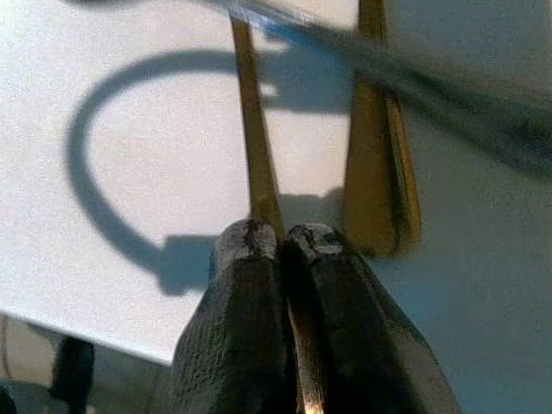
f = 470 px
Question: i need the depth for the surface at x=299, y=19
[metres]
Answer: It's 0.129 metres away.

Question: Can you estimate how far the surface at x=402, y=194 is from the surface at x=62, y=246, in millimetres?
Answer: Straight line: 91 millimetres.

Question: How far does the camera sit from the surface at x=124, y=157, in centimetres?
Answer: I'd say 12.8 centimetres.

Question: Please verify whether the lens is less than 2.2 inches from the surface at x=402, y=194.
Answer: No.

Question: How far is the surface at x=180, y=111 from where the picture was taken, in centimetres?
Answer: Looks like 13.0 centimetres.

